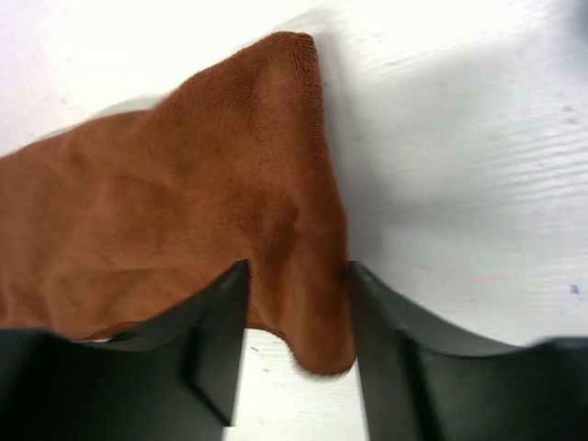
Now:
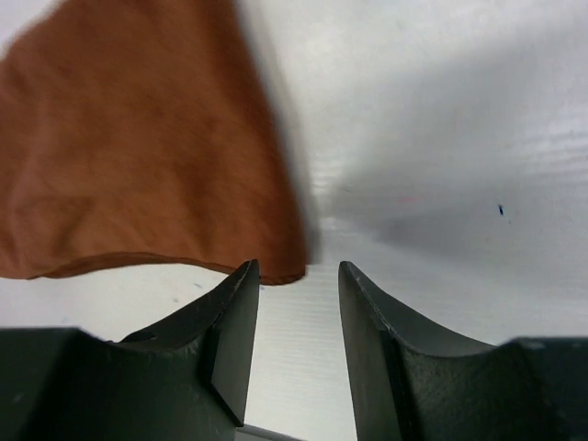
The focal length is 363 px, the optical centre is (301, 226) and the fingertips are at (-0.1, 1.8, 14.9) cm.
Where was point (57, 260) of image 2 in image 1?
[96, 326]
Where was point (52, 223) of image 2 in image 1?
[99, 292]
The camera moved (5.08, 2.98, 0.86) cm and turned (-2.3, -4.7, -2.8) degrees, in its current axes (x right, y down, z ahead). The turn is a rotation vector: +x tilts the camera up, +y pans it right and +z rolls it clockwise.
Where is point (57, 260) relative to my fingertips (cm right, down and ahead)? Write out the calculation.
Same point in image 1: (96, 326)
Lens distortion: small
Corrected for the turn = (96, 326) rotated by (2.3, 4.7, 2.8) degrees = (131, 298)
Parallax in x = 131 - 57 = 74 px
Pixels from centre = 131 - 301 = -170 px
Depth = (focal length * move right - pixels from centre * move ahead) / parallax = (363 * 5.08 - (-170) * 0.86) / 74 = (1844.04 - (-146.2)) / 74 = 1990.24 / 74 = 26.9 cm
Right of the camera ~ -18.4 cm
Down from the camera ~ 2.6 cm
From the fingertips = (right, down, depth) - fingertips = (-18.4, 2.6, 26.9) - (-0.1, 1.8, 14.9) = (-18.3, 0.8, 12.0) cm
Is that point where the fingertips would close? no
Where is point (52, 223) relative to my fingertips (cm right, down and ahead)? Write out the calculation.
Same point in image 1: (99, 292)
Lens distortion: small
Corrected for the turn = (99, 292) rotated by (2.3, 4.7, 2.8) degrees = (135, 266)
Parallax in x = 135 - 52 = 83 px
Pixels from centre = 135 - 301 = -166 px
Depth = (focal length * move right - pixels from centre * move ahead) / parallax = (363 * 5.08 - (-166) * 0.86) / 83 = (1844.04 - (-142.76)) / 83 = 1986.8 / 83 = 23.9 cm
Right of the camera ~ -16.6 cm
Down from the camera ~ -0.2 cm
From the fingertips = (right, down, depth) - fingertips = (-16.6, -0.2, 23.9) - (-0.1, 1.8, 14.9) = (-16.5, -2.0, 9.0) cm
Is that point where the fingertips would close? no
